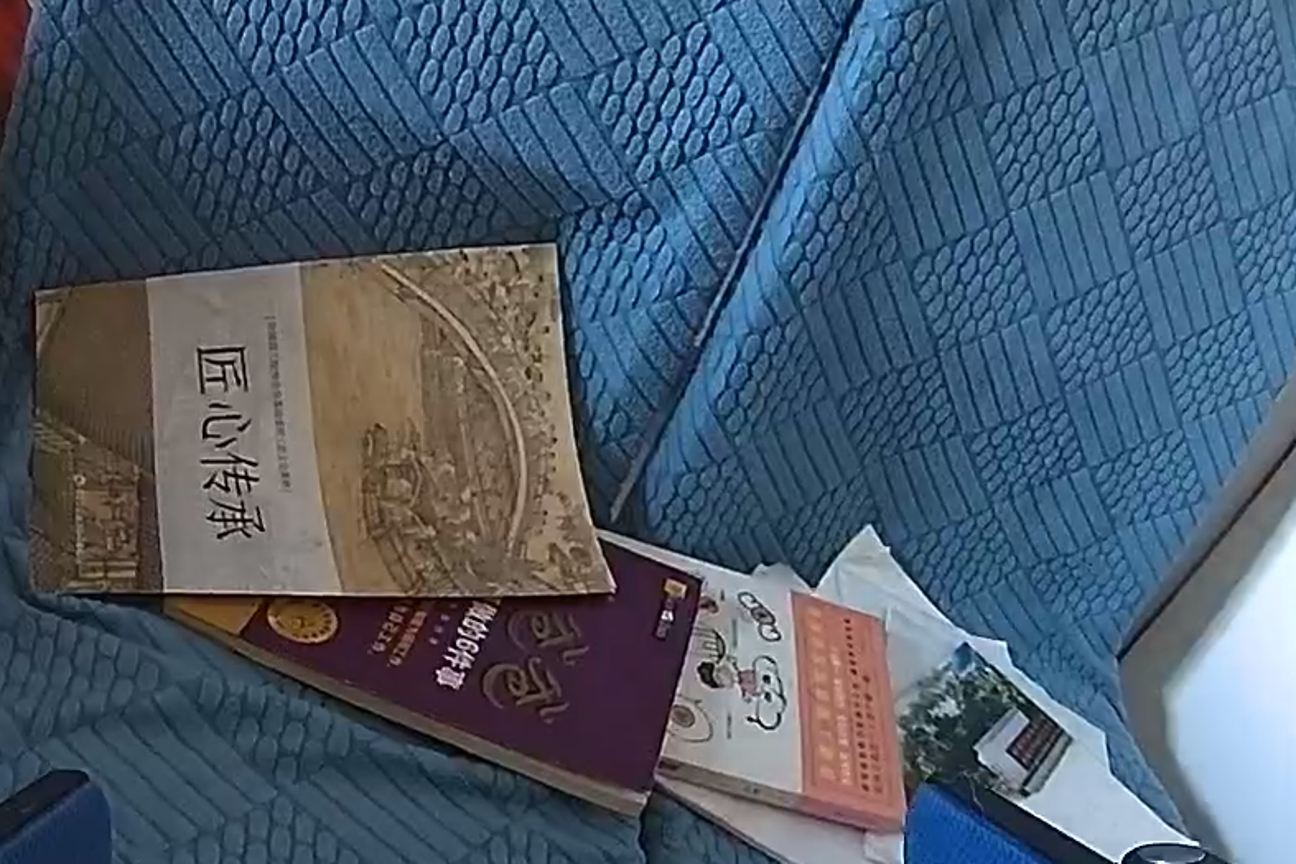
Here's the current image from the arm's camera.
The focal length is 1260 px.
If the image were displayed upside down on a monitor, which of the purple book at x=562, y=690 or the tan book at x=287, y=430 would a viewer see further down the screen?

The tan book

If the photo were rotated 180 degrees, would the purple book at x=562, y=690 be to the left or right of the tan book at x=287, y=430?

Left

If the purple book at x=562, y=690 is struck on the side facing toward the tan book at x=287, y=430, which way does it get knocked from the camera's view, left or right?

Right

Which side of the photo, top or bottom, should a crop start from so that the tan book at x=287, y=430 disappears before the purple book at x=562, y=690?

Top

